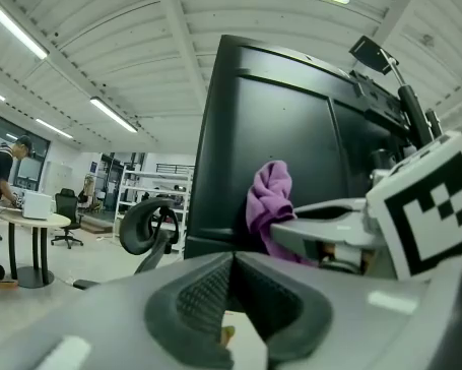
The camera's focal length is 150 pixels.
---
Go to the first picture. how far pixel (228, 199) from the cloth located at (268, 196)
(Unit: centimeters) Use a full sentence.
The actual distance between pixel (228, 199) and the cloth located at (268, 196) is close to 7 cm.
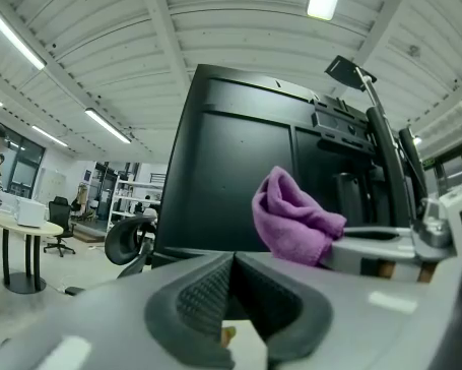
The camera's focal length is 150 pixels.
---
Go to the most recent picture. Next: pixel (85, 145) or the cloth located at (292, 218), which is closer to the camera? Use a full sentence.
Pixel (85, 145) and the cloth located at (292, 218) differ in depth, and the closer of them is the cloth located at (292, 218).
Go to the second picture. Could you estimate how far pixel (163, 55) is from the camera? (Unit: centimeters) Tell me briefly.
The image puts pixel (163, 55) at a depth of 132 cm.
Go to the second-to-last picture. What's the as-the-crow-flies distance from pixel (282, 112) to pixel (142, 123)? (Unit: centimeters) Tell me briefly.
distance from pixel (282, 112) to pixel (142, 123) is roughly 355 cm
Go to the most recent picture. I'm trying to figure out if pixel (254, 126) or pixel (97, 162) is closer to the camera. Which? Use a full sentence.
From the camera's viewpoint, the closer of pixel (254, 126) and pixel (97, 162) is pixel (254, 126).
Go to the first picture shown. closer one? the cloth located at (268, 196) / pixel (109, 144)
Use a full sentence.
Measured from the camera, the closer of the cloth located at (268, 196) and pixel (109, 144) is the cloth located at (268, 196).
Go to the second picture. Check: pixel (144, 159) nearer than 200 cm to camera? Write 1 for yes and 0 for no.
0
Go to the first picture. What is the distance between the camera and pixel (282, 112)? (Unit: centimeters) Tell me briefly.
Looking through the camera, pixel (282, 112) is about 28 cm away.
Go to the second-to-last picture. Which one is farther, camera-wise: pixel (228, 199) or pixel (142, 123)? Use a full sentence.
Of pixel (228, 199) and pixel (142, 123), the more remote from the camera is pixel (142, 123).
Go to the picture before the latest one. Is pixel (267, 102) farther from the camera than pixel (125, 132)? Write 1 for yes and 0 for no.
0
